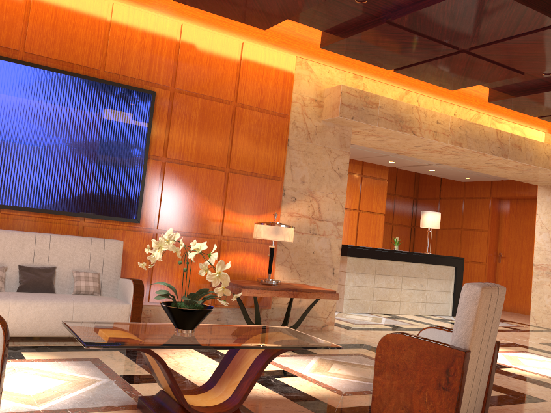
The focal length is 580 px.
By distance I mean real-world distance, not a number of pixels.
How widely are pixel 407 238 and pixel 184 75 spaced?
35.8 ft

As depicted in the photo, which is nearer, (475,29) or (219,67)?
(475,29)

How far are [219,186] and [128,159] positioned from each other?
1150mm

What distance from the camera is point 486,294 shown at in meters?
3.57

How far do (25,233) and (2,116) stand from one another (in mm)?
1146

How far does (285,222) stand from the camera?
7297 millimetres

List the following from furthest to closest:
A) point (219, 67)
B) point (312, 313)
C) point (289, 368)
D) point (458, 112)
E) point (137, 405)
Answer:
point (458, 112) > point (312, 313) > point (219, 67) > point (289, 368) > point (137, 405)

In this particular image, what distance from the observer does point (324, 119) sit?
24.8 feet

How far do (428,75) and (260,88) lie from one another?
2047mm

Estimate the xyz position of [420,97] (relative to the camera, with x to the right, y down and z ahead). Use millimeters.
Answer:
(2156, -1629, 8576)

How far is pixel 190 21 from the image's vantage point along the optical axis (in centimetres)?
656

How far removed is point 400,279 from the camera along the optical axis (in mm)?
10539

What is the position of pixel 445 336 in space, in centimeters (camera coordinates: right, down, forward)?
(119, 91, 411)

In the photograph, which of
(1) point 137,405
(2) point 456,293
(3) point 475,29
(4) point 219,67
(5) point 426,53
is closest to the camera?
(1) point 137,405

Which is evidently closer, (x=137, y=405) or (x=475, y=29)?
(x=137, y=405)

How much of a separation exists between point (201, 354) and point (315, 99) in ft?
12.3

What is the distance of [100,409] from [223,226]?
3.50m

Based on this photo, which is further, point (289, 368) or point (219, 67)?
point (219, 67)

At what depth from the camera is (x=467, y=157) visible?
930 centimetres

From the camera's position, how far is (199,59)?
6599 millimetres

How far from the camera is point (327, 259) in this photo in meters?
7.66

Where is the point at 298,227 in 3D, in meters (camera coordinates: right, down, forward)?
(0.30, 0.27, 7.41)

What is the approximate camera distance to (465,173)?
40.8 feet
